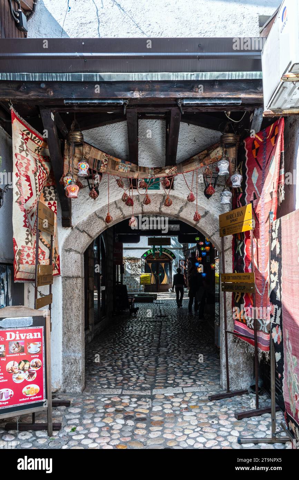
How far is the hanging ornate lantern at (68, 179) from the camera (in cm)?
379.3
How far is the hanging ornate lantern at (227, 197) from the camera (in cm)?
413.3
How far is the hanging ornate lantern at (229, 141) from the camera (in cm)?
395.1
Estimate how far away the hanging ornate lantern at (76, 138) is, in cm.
388.3
